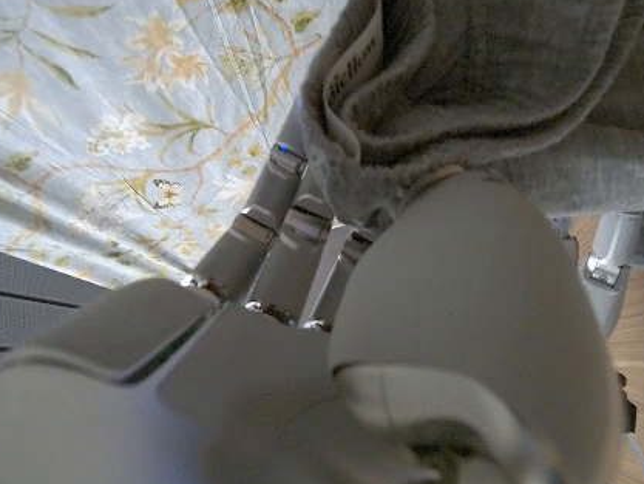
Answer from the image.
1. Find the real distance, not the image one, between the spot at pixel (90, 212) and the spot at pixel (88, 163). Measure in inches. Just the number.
4.9
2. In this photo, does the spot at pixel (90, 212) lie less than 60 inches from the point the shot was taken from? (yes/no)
Yes
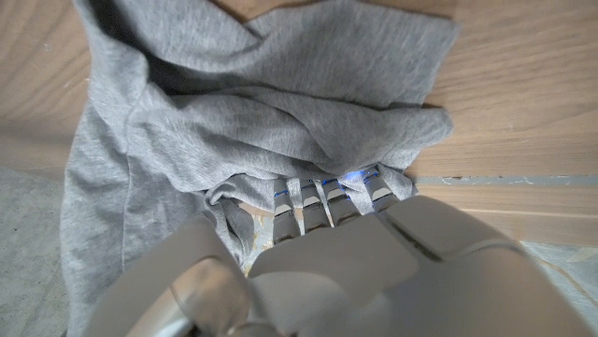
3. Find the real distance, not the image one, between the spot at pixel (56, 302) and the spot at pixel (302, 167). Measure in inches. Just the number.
41.2
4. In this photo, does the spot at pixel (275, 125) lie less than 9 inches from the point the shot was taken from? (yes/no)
Yes
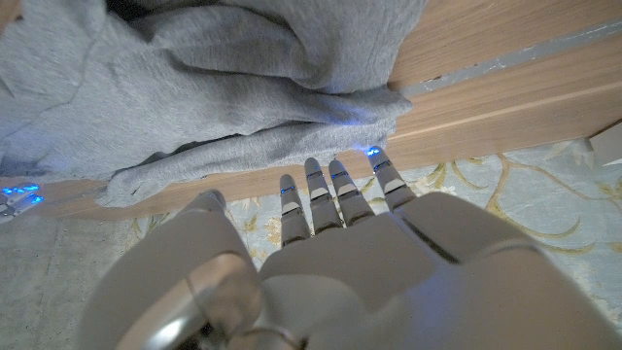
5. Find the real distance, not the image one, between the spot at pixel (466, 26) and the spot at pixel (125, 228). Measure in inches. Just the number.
43.4
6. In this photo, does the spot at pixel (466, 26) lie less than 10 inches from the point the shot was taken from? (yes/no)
Yes
